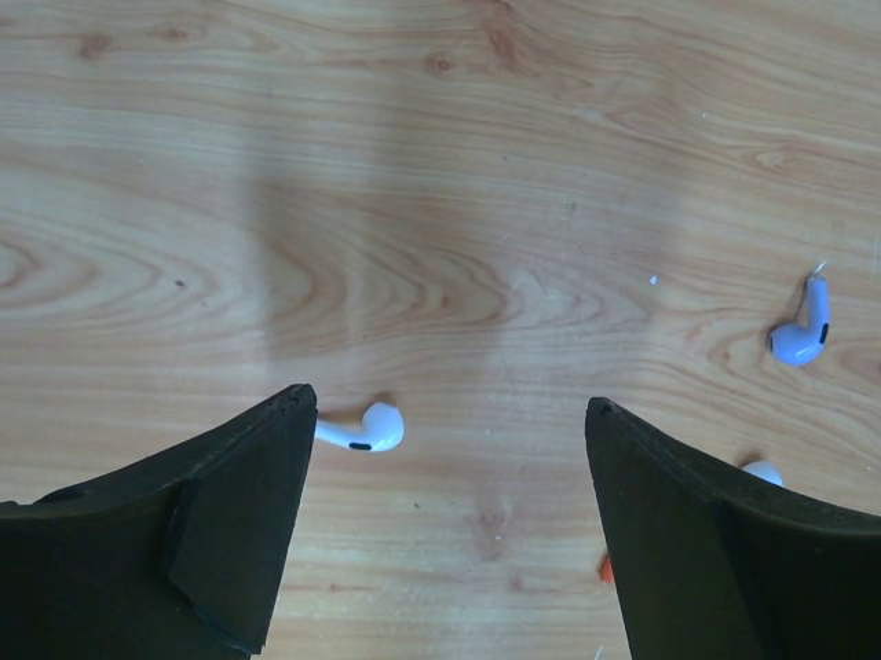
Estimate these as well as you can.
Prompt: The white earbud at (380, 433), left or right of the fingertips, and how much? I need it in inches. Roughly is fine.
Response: 1 inch to the left

